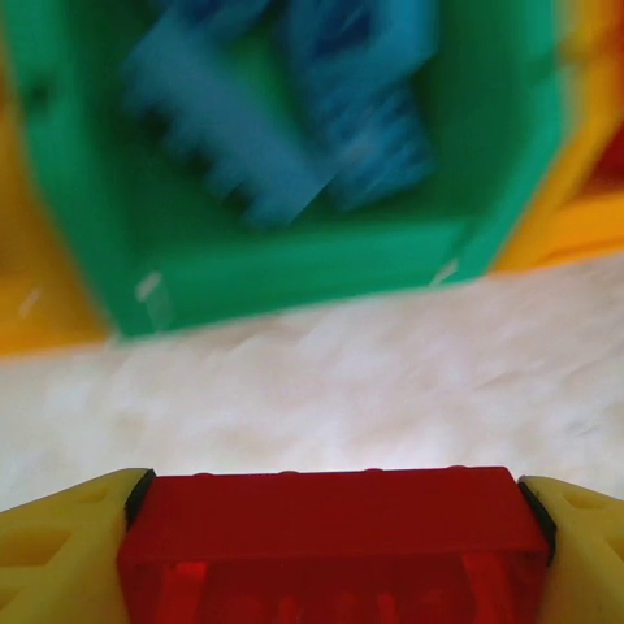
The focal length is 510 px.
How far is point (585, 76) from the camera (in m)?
0.121
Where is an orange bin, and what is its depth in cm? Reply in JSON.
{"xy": [5, 293], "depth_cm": 13.2}
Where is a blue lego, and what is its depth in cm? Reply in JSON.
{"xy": [178, 78], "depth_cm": 14.1}
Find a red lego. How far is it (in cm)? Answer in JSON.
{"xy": [415, 546], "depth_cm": 7.5}
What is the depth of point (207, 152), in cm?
15.0
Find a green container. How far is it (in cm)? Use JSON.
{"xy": [169, 259], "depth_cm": 13.5}
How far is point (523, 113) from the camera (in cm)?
12.6
